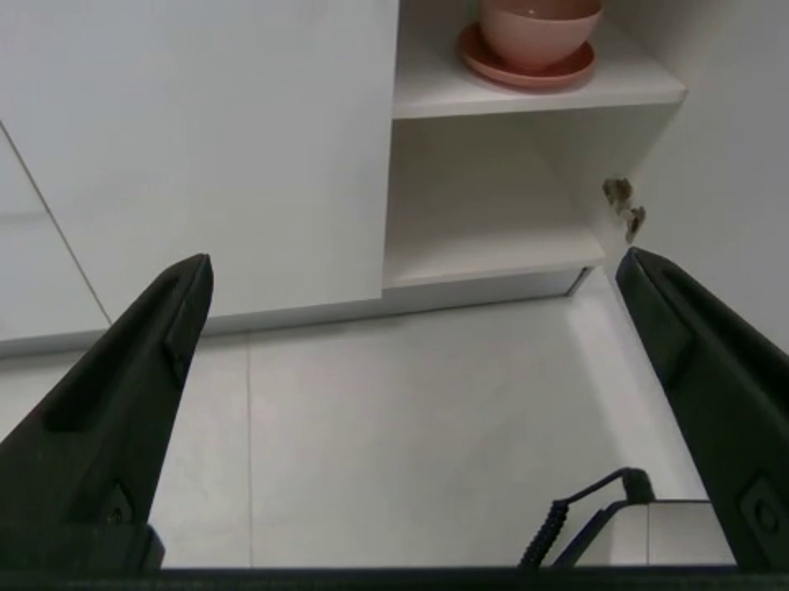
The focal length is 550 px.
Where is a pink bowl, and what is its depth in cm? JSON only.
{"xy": [535, 30], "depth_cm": 60.9}
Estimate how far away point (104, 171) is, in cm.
58.1
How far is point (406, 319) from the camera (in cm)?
92.8
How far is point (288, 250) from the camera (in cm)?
71.4
